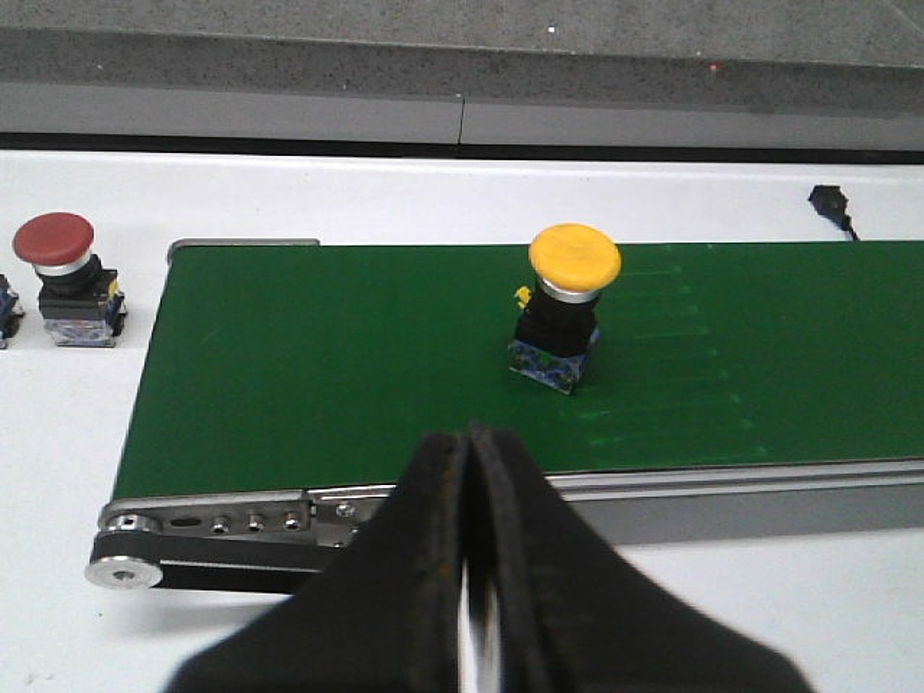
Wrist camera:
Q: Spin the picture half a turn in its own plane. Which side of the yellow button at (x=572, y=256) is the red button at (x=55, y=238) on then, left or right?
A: right
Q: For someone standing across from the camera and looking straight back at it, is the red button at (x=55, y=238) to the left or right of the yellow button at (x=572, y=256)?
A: right
